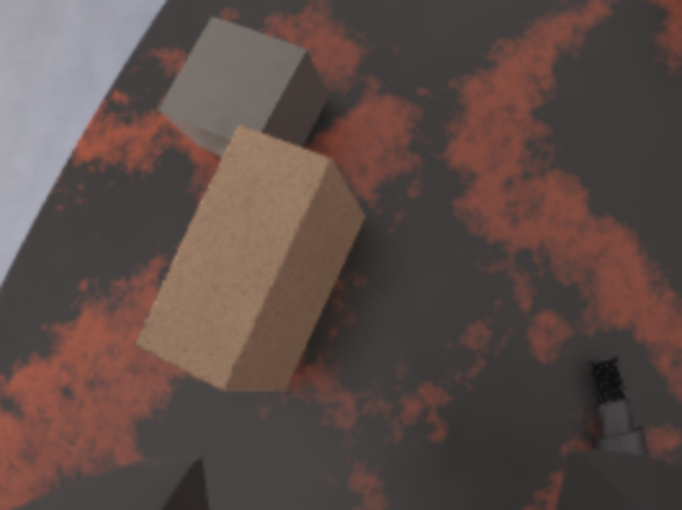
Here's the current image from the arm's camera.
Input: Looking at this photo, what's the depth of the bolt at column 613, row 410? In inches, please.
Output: Depth: 11 in.
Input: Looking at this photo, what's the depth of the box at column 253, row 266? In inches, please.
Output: Depth: 10 in.
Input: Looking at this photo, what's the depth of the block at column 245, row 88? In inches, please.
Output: Depth: 12 in.
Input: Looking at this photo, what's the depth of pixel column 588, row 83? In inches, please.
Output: Depth: 13 in.
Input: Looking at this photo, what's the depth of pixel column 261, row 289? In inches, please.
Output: Depth: 10 in.
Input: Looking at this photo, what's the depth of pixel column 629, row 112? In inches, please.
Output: Depth: 13 in.
